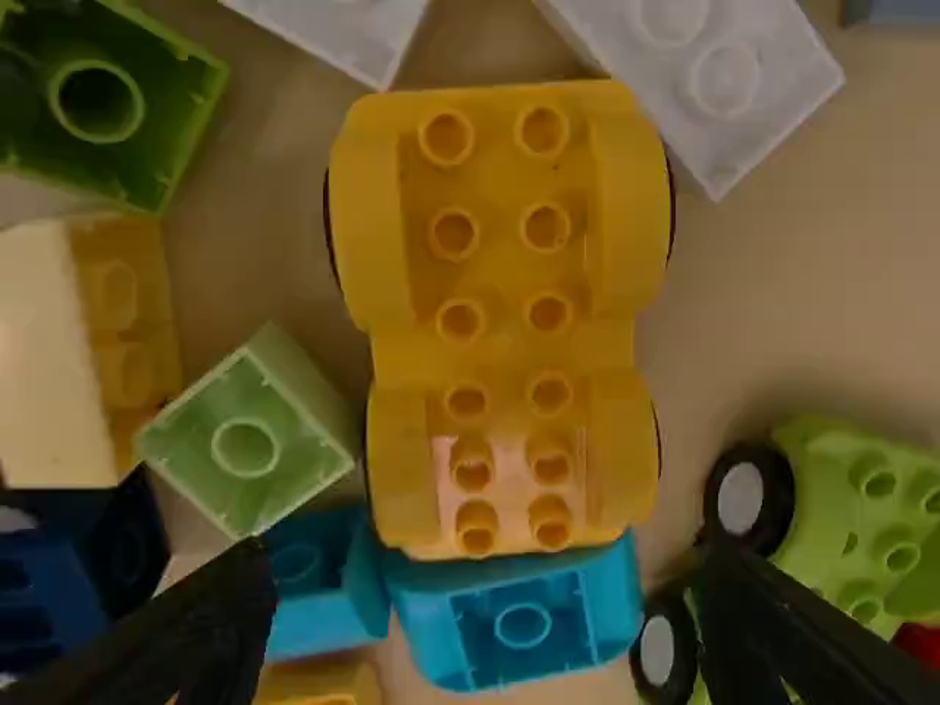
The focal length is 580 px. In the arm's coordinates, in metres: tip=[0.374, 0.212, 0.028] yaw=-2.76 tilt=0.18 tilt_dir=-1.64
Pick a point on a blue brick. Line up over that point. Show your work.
Blue brick: pixel (497, 623)
Where the gripper would land: (475, 490)
Offset right in the image ≈ 0.005 m
Offset up in the image ≈ -0.036 m
Image right, in the arm's axes = (cos(yaw), sin(yaw)) = (cos(-2.76), sin(-2.76)) = (-0.928, -0.372)
Image up, in the arm's axes = (-sin(yaw), cos(yaw)) = (0.372, -0.928)
Move = offset right × image right + offset up × image up = 0.005 × (-0.928, -0.372) + (-0.036) × (0.372, -0.928) = (-0.018, 0.032) m
Goal = tip + move = (0.374, 0.212) + (-0.018, 0.032) = (0.356, 0.244) m
Length of the move = √((-0.018)² + 0.032²) = 0.037 m
Already lined up (within 0.02 m)? 0.037 ≥ 0.02, so no
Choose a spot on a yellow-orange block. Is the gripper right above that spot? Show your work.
Yellow-orange block: pixel (90, 348)
Where the gripper would land: (475, 490)
Offset right in the image ≈ -0.067 m
Offset up in the image ≈ 0.034 m
Image right, in the arm's axes = (cos(yaw), sin(yaw)) = (cos(-2.76), sin(-2.76)) = (-0.928, -0.372)
Image up, in the arm's axes = (-sin(yaw), cos(yaw)) = (0.372, -0.928)
Move = offset right × image right + offset up × image up = -0.067 × (-0.928, -0.372) + 0.034 × (0.372, -0.928) = (0.075, -0.007) m
Goal = tip + move = (0.374, 0.212) + (0.075, -0.007) = (0.449, 0.205) m
Length of the move = √(0.075² + (-0.007)²) = 0.075 m
Lined up (within 0.02 m)? 0.075 ≥ 0.02, so no
